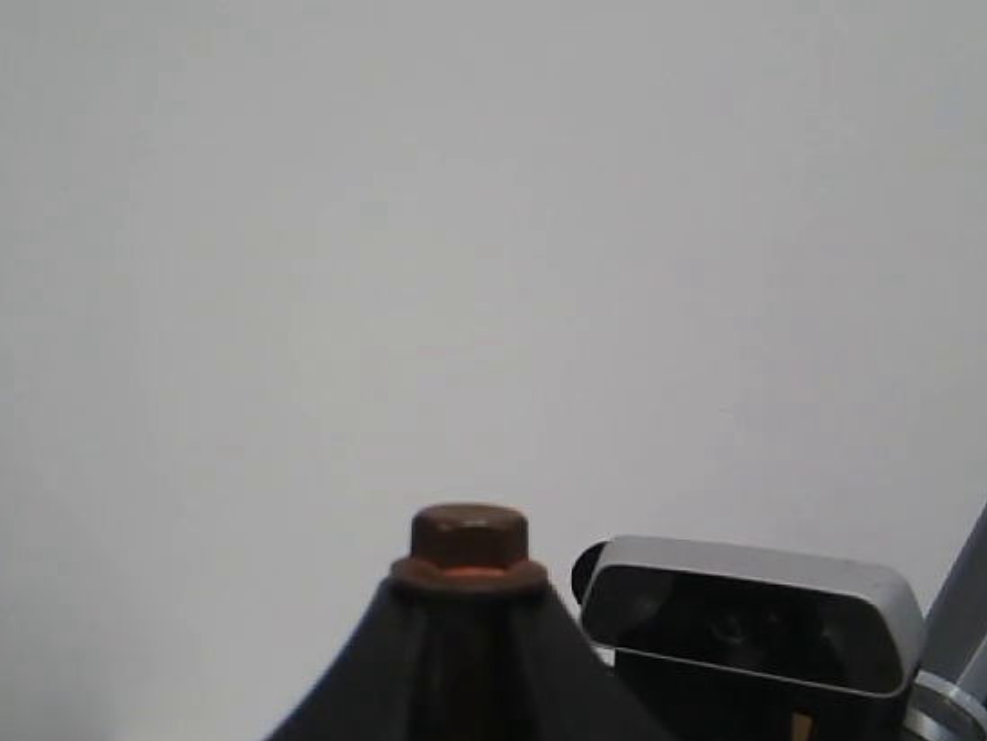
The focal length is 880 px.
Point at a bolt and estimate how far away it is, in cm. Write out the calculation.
Location: (468, 542)
Endpoints: (412, 535), (527, 535)
Apparent size = 527 - 412 = 115 px
Actual size ≈ 1.4 cm
Depth = focal length · actual size / apparent size = 880 · 1.4 / 115 = 10.7 cm
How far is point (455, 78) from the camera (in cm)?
61.5
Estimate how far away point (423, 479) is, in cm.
69.6
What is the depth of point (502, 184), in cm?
63.4
